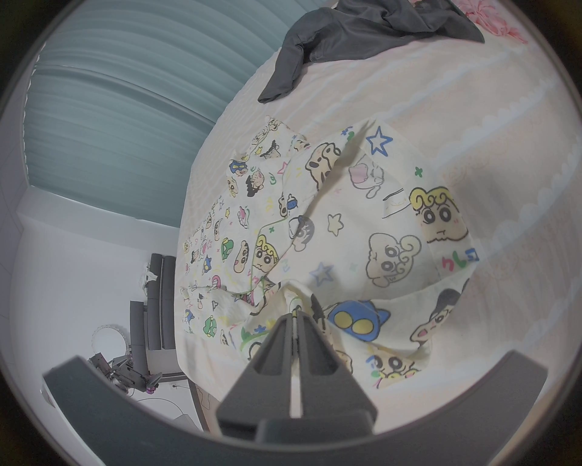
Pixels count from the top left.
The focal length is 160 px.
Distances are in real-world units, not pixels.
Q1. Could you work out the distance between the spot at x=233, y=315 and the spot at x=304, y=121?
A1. 31.3 cm

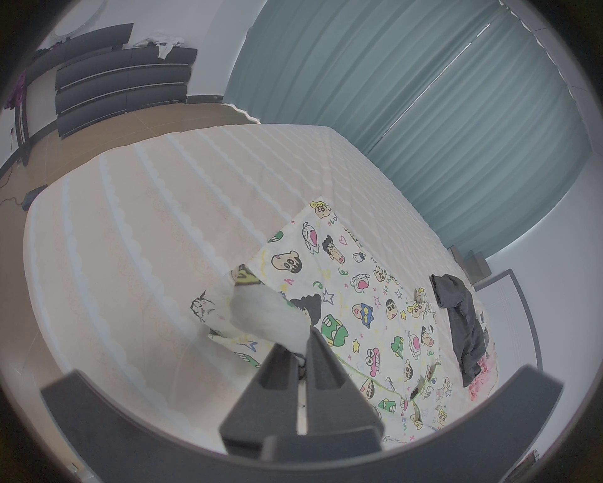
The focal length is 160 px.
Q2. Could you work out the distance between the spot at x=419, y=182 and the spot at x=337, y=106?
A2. 93.9 cm

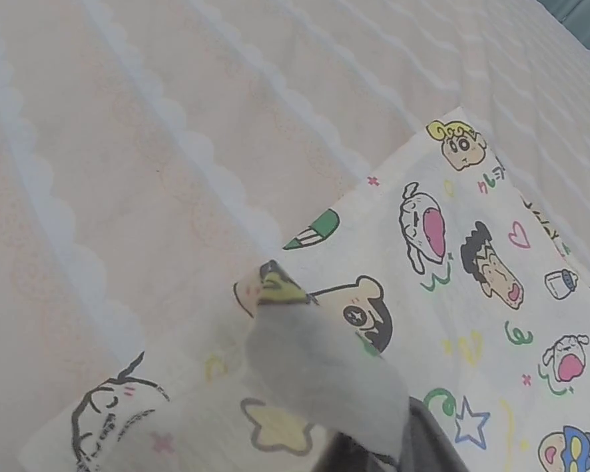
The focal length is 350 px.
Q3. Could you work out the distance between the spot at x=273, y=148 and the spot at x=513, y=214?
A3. 17.9 cm

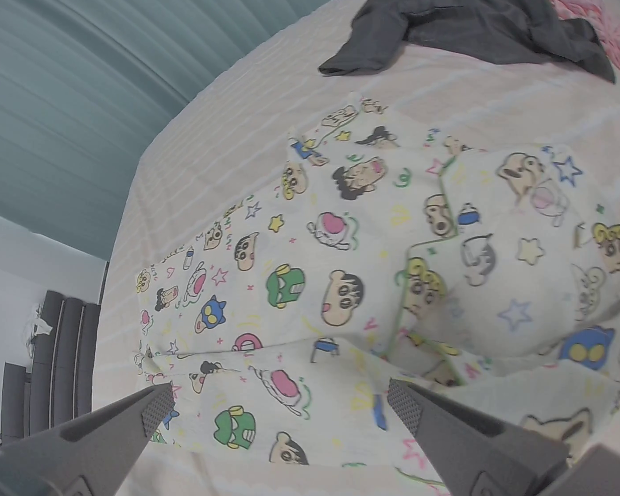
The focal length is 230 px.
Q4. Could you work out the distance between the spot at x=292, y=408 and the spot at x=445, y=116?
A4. 34.6 cm

